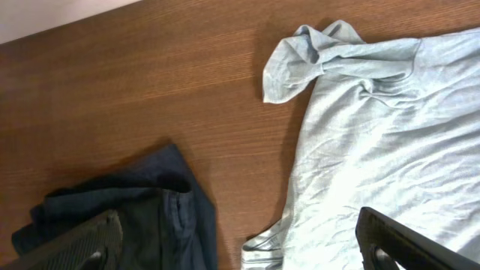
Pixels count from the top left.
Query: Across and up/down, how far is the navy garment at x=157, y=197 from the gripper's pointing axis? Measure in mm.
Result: It's 108 millimetres left and 139 millimetres down in the gripper's frame.
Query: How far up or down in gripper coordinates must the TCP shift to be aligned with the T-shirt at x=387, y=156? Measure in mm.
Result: The gripper's vertical error to the T-shirt at x=387, y=156, expressed in its own frame, is 79 millimetres down.
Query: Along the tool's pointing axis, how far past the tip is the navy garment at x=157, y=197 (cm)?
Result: I'd say 17.7 centimetres.
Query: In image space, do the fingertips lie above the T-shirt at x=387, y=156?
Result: No.
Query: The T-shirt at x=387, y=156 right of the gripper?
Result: yes
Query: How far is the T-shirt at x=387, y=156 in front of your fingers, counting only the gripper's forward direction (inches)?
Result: 7.1 inches.
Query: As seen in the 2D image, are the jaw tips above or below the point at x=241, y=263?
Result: The jaw tips appear above the point at x=241, y=263 in the 2D image.
